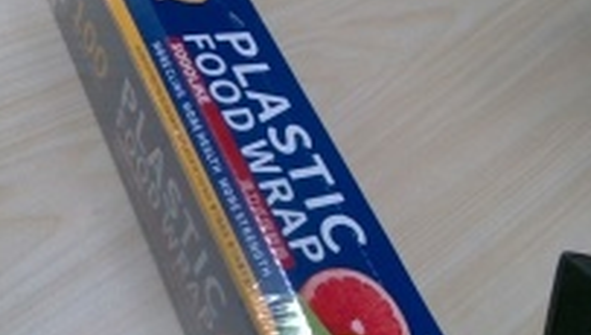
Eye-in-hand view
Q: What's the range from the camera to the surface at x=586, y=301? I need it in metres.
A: Roughly 0.089 metres.
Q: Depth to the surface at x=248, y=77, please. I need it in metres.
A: Roughly 0.207 metres.
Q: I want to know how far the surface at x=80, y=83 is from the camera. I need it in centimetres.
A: Roughly 25.0 centimetres.
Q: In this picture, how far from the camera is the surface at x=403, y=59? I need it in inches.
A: Roughly 12.6 inches.
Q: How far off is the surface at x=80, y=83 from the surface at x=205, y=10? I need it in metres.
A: Roughly 0.067 metres.
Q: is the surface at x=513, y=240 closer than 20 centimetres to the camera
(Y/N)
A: N.
